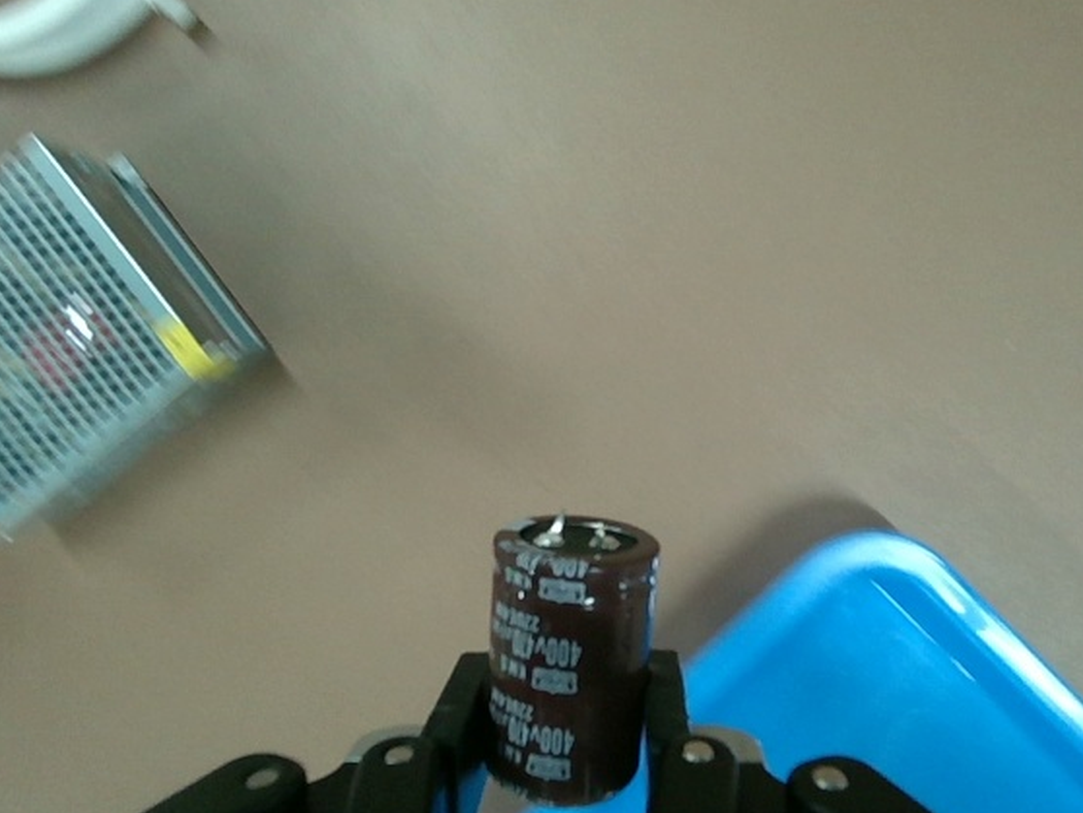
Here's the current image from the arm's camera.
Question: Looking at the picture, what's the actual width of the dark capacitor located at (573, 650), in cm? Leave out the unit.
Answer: 2.8

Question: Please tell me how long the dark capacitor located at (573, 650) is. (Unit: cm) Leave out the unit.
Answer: 5.2

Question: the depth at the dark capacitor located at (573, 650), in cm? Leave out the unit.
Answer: 12.8

